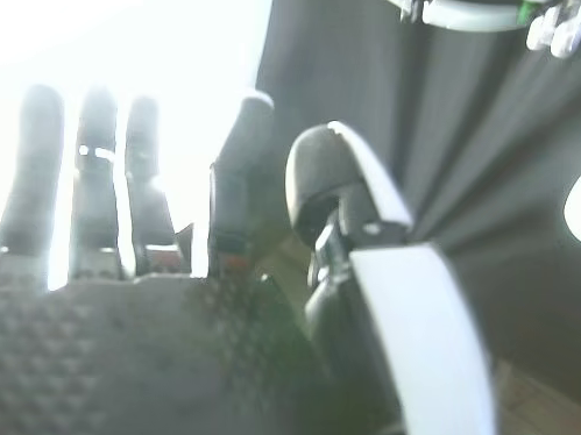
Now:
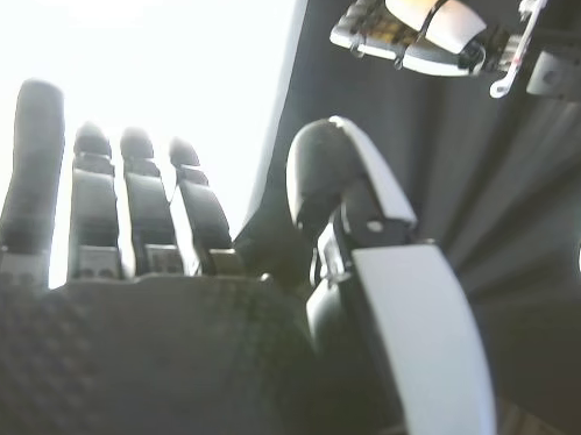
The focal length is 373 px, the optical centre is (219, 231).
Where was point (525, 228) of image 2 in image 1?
[507, 181]
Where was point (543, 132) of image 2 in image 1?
[529, 82]
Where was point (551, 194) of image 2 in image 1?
[534, 147]
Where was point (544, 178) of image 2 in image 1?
[528, 130]
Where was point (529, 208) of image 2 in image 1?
[511, 161]
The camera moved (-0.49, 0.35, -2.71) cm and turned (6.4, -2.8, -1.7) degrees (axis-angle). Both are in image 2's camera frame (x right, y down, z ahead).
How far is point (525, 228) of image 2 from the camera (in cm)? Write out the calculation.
Same point in image 1: (507, 181)
Lens distortion: too large to triangulate
Estimated depth ≈ 86.1 cm
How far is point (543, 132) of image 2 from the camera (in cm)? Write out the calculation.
Same point in image 1: (529, 82)
Lens distortion: too large to triangulate
Estimated depth ≈ 76.3 cm
